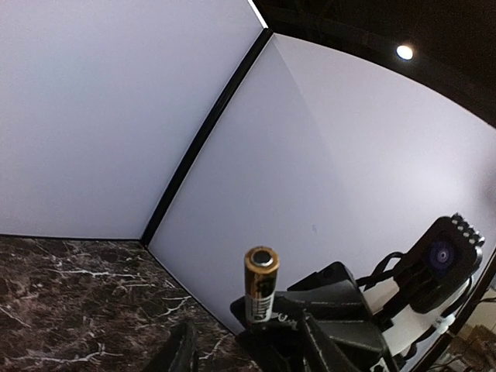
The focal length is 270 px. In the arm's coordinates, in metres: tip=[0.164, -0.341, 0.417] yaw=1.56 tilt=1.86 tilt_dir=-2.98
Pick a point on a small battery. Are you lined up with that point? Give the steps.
Small battery: at (259, 309)
Spot straight below the gripper: (247, 328)
Error right in the picture ~ -0.002 m
Error up in the picture ~ -0.005 m, after correcting for the viewing angle (in raw pixels, the point is above the landing spot)
Picture right, in the arm's axes = (cos(yaw), sin(yaw)) = (cos(1.56), sin(1.56)) = (0.011, 1.000)
Picture up, in the arm's axes = (-sin(yaw), cos(yaw)) = (-1.000, 0.011)
Move = error right * picture right + error up * picture up = -0.002 * (0.011, 1.000) + (-0.005) * (-1.000, 0.011) = (0.005, -0.002) m
Target = tip + move = (0.164, -0.341) + (0.005, -0.002) = (0.169, -0.343) m
Distance to move = sqrt(0.005**2 + (-0.002)**2) = 0.005 m
Lined up (within 0.02 m)? 0.005 < 0.02, so yes
